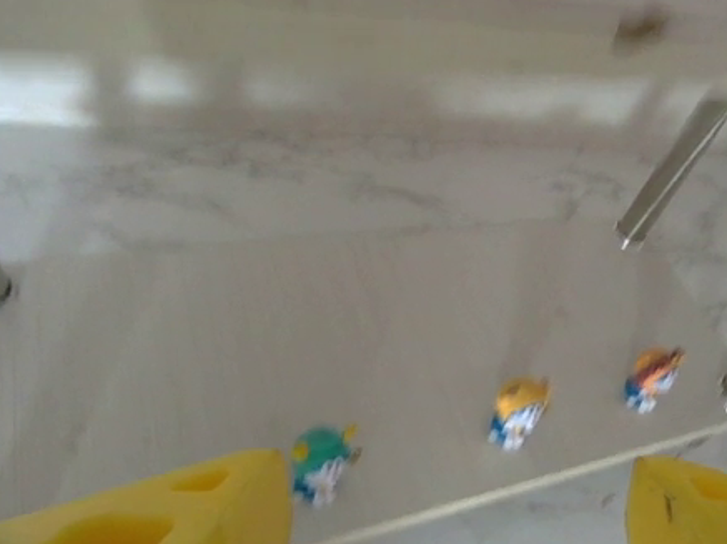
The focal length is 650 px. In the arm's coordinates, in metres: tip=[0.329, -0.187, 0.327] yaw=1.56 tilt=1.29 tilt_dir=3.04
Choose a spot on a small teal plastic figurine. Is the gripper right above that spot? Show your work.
Small teal plastic figurine: pixel (321, 453)
Spot straight below the gripper: below the picture
Offset right in the picture ≈ -0.005 m
Offset up in the picture ≈ 0.108 m
Picture right, in the arm's axes = (cos(yaw), sin(yaw)) = (cos(1.56), sin(1.56)) = (0.011, 1.000)
Picture up, in the arm's axes = (-sin(yaw), cos(yaw)) = (-1.000, 0.011)
Move = offset right × picture right + offset up × picture up = -0.005 × (0.011, 1.000) + 0.108 × (-1.000, 0.011) = (-0.108, -0.004) m
Goal = tip + move = (0.329, -0.187) + (-0.108, -0.004) = (0.221, -0.191) m
Length of the move = √((-0.108)² + (-0.004)²) = 0.108 m
Lined up (within 0.02 m)? 0.108 ≥ 0.02, so no
